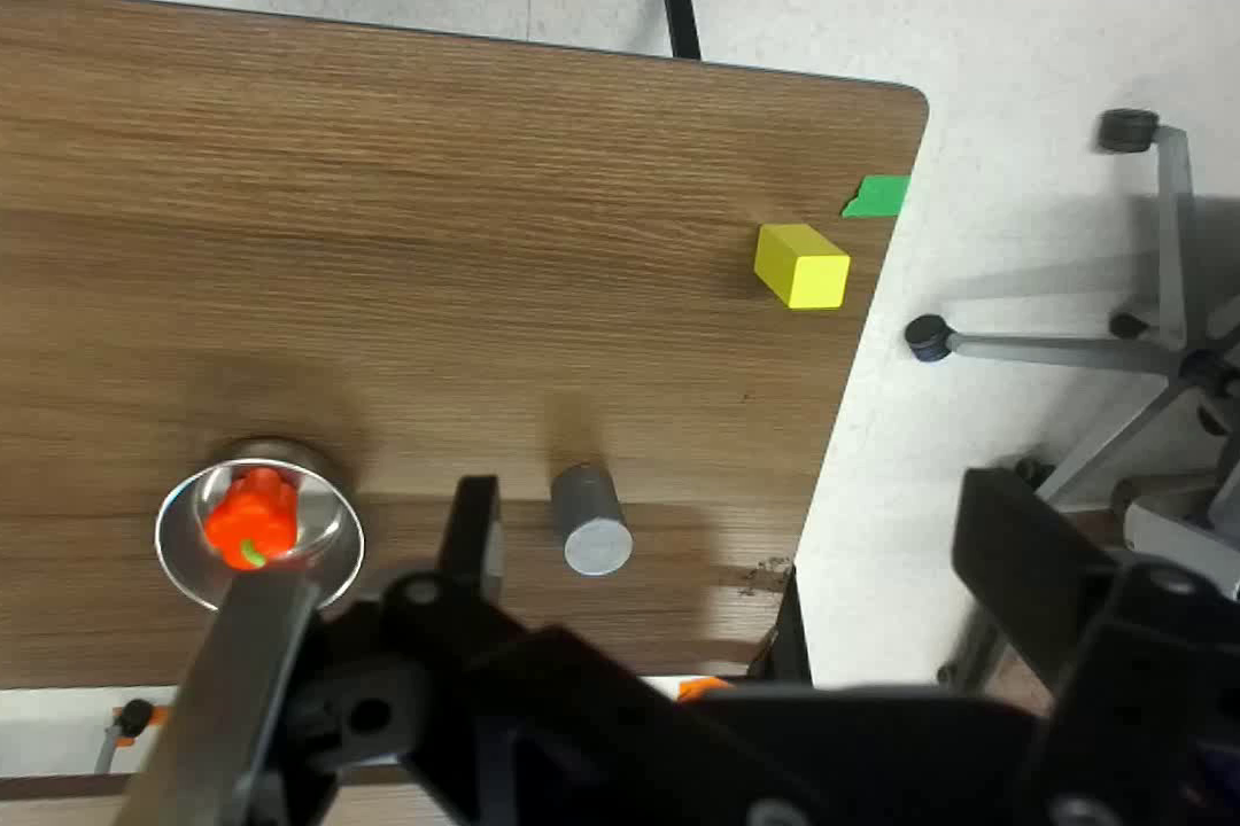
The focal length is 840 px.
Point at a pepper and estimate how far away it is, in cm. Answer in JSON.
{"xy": [252, 520], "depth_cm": 48.6}
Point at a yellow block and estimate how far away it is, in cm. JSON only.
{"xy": [803, 262], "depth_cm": 46.0}
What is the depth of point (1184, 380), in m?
1.25
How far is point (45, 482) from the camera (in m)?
0.52
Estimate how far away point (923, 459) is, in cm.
150.1
